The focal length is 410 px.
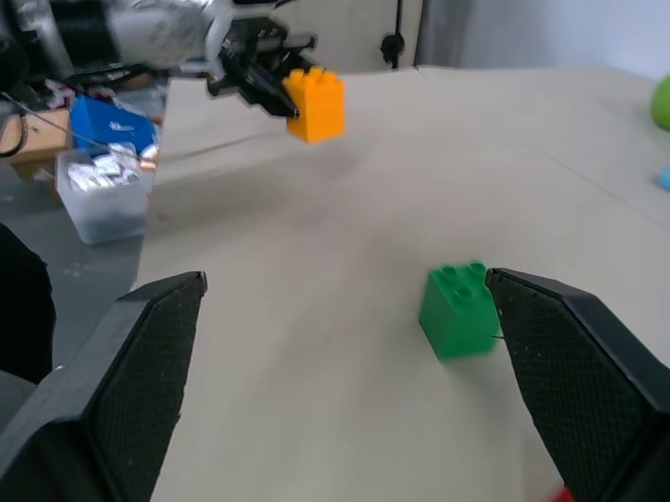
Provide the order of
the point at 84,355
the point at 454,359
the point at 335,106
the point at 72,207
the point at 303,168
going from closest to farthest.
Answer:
the point at 84,355, the point at 454,359, the point at 335,106, the point at 303,168, the point at 72,207

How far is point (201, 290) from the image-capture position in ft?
0.323

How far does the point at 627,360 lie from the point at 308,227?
252 mm

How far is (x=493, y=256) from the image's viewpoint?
0.918ft

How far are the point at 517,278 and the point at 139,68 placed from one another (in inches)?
13.82

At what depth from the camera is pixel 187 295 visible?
0.090 meters

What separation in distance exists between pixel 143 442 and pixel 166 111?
495 mm

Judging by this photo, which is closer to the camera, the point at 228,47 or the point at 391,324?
the point at 391,324

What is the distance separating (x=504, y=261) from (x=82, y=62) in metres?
0.336

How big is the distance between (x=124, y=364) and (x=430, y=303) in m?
0.177

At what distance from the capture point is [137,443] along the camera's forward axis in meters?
0.064

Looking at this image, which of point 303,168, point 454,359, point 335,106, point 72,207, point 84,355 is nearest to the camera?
point 84,355

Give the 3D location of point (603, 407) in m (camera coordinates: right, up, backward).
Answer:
(0.042, -0.024, -0.063)

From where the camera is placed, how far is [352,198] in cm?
33.9

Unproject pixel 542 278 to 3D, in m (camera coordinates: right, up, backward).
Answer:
(0.045, -0.006, -0.088)

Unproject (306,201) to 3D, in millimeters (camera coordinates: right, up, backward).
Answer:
(-19, 38, -334)

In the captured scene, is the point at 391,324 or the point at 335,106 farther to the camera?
the point at 335,106

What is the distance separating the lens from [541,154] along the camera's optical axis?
0.426 meters

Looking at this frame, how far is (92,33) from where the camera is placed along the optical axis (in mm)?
296

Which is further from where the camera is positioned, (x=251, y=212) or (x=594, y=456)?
(x=251, y=212)

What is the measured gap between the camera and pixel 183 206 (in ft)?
1.061

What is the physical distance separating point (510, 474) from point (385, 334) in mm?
86

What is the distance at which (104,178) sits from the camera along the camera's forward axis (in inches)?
49.48
